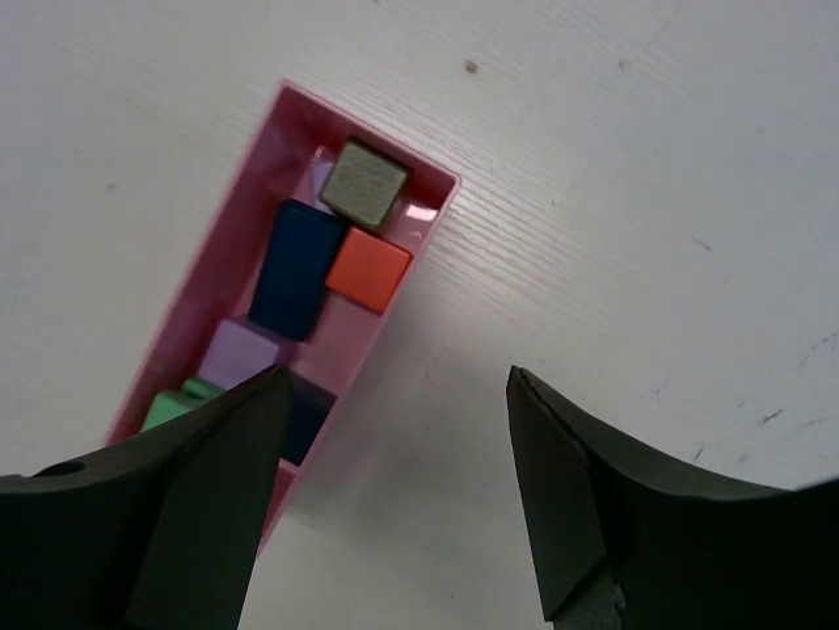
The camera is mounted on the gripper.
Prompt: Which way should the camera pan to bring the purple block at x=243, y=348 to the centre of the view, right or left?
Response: Left.

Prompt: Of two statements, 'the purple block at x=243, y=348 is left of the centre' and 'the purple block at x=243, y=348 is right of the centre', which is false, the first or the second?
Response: The second.

